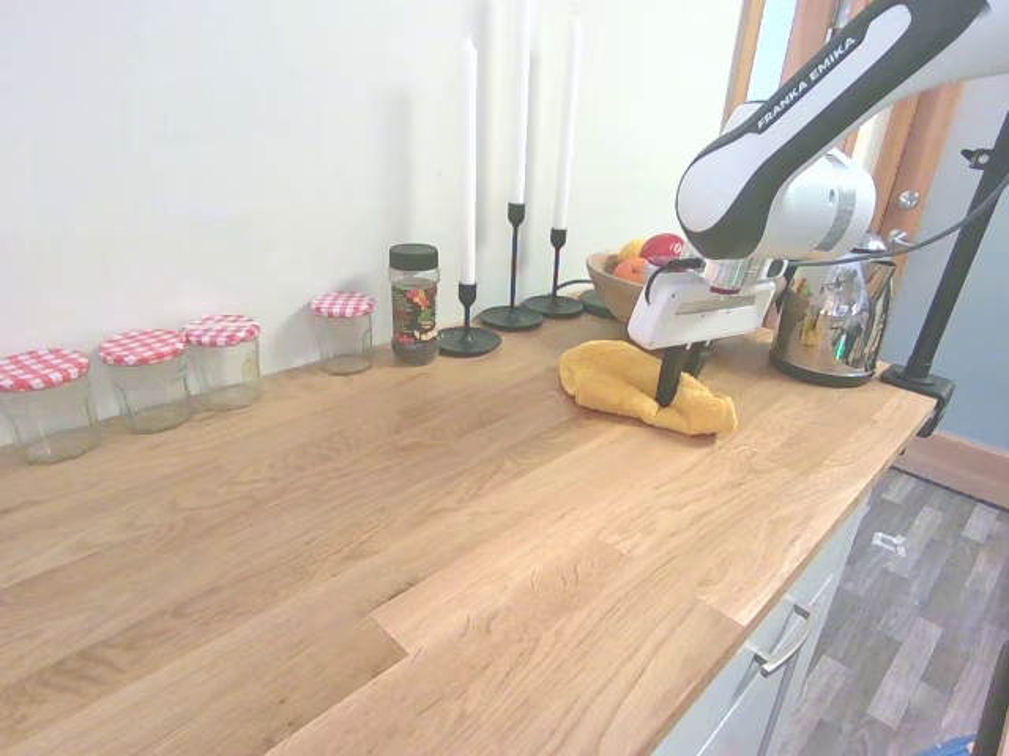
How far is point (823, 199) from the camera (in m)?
0.51
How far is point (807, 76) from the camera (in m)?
0.44
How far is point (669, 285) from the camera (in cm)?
62.9
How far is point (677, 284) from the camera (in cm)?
63.0
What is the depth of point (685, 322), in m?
0.67
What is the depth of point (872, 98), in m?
0.41
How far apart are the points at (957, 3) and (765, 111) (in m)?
0.13
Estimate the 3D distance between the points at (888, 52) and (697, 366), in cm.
39.9
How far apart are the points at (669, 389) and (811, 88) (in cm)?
37.9
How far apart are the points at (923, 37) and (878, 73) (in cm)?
2.8
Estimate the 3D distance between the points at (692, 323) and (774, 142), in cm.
24.7
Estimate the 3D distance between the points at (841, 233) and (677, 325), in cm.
18.1
